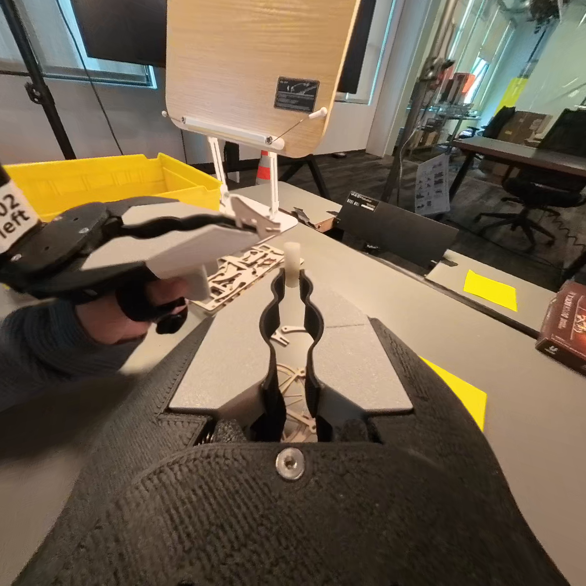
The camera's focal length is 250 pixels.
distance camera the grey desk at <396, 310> Roughly 14.3 inches.
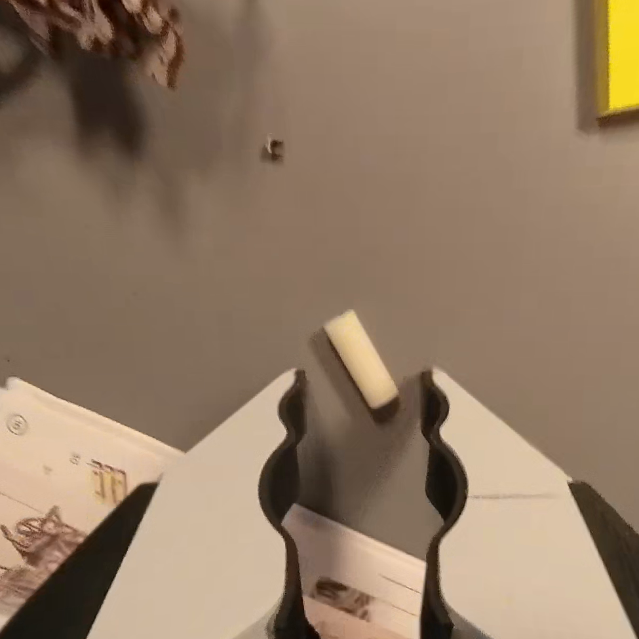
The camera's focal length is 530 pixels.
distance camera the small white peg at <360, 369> Roughly 5.9 inches.
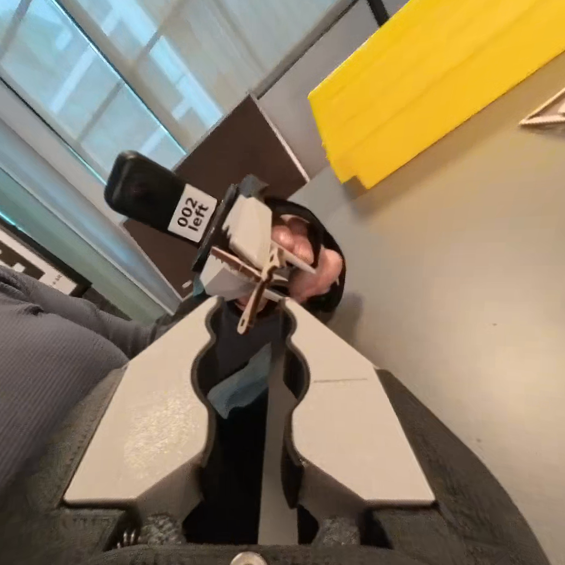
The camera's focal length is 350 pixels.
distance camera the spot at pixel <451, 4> Roughly 13.5 inches.
